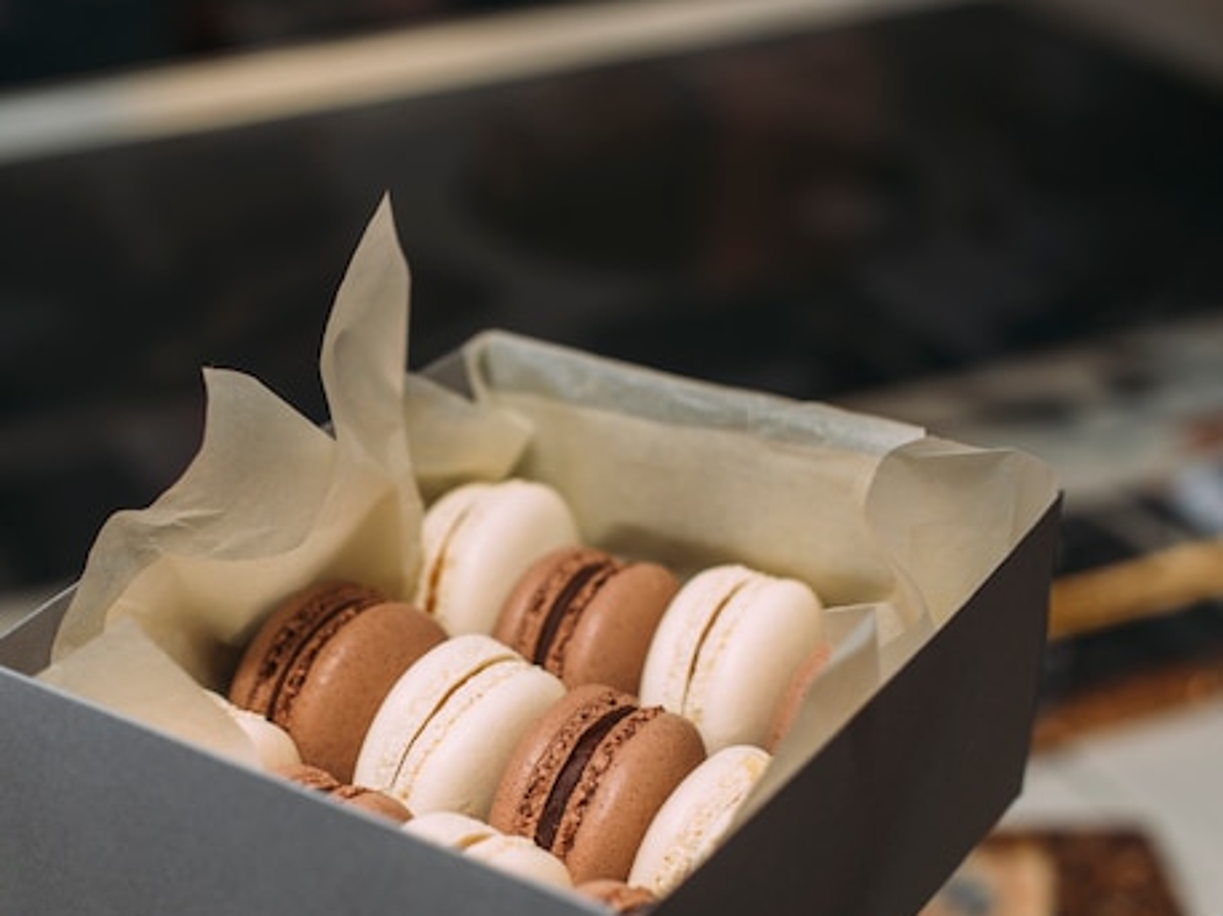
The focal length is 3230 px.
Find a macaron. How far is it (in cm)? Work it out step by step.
Location: (594, 778)
Edge pixels: (514, 834), (674, 714)
Apparent size = √((674 - 514)² + (834 - 714)²) = 200 px
True size ≈ 4.3 cm
Distance from the camera = focal length · true size / apparent size = 3230 · 4.3 / 200 = 69.4 cm
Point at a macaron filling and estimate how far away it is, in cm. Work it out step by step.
Location: (575, 778)
Edge pixels: (540, 845), (623, 703)
Apparent size = √((623 - 540)² + (845 - 703)²) = 164 px
True size ≈ 3.5 cm
Distance from the camera = focal length · true size / apparent size = 3230 · 3.5 / 164 = 68.9 cm
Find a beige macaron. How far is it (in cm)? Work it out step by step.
Location: (735, 655)
Edge pixels: (684, 717), (797, 580)
Apparent size = √((797 - 684)² + (717 - 580)²) = 178 px
True size ≈ 4.0 cm
Distance from the camera = focal length · true size / apparent size = 3230 · 4.0 / 178 = 72.6 cm
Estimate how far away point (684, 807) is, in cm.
67.0
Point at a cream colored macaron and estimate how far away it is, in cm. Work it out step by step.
Location: (455, 725)
Edge pixels: (380, 789), (524, 658)
Apparent size = √((524 - 380)² + (789 - 658)²) = 195 px
True size ≈ 4.3 cm
Distance from the camera = focal length · true size / apparent size = 3230 · 4.3 / 195 = 71.2 cm
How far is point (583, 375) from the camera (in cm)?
78.6
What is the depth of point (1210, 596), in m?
0.993
